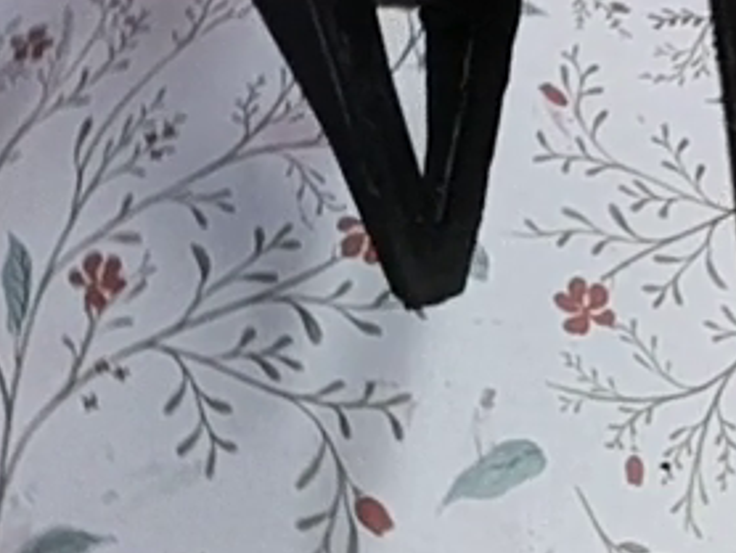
Query: Of point <189, 448> and point <292, 160>, which sits deeper in the scene? Tell me briefly.
Result: Looks like point <292, 160>.
Query: closer to camera: point <721, 284> or point <1, 445>? Tell me briefly.
Result: Point <1, 445>, by the look of it.
Query: distance camera point <612, 437>
Tell me briefly.
Result: Roughly 22.8 cm.
Query: Are the camera and point <705, 300> less than 40 cm apart? Write 1 for yes and 0 for no.
Result: 1
